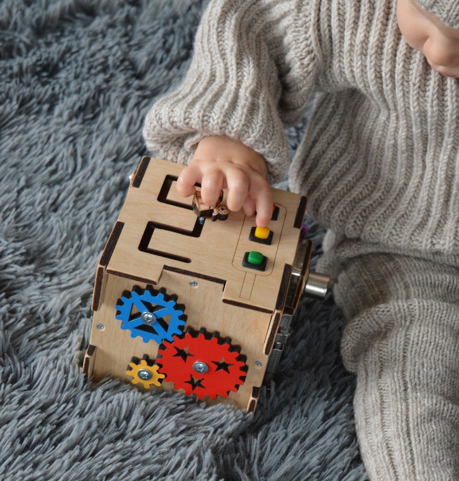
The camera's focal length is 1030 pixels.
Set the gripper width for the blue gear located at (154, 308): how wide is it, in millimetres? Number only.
46
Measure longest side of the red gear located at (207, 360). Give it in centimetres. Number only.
6.0
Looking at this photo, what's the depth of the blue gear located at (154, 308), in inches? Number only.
26.3
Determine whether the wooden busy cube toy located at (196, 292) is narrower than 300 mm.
Yes
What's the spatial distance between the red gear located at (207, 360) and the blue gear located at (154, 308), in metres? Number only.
0.054
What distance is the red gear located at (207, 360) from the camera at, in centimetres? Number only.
69.1
